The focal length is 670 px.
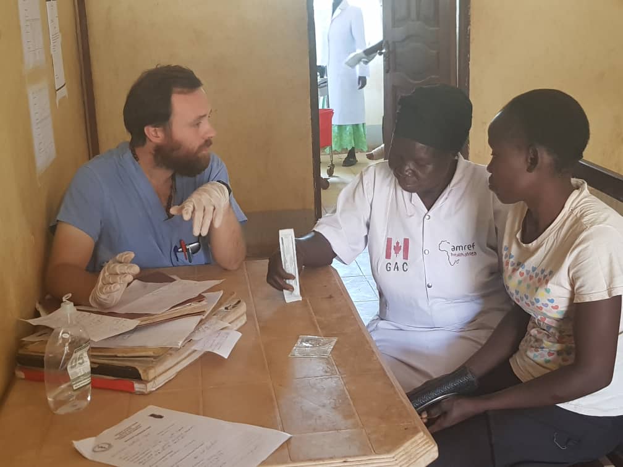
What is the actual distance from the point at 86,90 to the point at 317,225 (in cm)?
201

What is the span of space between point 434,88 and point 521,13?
7.45ft

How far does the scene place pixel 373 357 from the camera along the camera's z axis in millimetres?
1340

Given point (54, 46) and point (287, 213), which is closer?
point (54, 46)

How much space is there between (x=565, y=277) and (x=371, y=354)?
44cm

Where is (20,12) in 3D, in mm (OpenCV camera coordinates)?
(-738, -562, 1711)

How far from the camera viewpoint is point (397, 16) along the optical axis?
4.55 m

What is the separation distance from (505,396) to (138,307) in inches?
32.4

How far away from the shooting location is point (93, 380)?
1.24 m

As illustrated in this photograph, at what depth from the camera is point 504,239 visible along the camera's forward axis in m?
1.65

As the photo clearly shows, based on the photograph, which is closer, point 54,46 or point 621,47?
point 54,46

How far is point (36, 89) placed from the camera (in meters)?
1.87

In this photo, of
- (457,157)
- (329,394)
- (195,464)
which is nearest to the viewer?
(195,464)

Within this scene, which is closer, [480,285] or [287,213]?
[480,285]

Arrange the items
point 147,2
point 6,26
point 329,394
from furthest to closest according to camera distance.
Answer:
point 147,2 → point 6,26 → point 329,394

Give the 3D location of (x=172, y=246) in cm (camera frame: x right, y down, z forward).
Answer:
(-41, 4, 200)

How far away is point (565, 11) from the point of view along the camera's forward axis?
12.3 ft

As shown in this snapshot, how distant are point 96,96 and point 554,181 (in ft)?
8.73

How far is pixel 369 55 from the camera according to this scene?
597 centimetres

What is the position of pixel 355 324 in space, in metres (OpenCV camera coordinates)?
(0.10, 0.20, 1.50)

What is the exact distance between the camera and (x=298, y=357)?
4.43ft

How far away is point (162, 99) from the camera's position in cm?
195

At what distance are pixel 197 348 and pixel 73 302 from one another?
0.42 metres
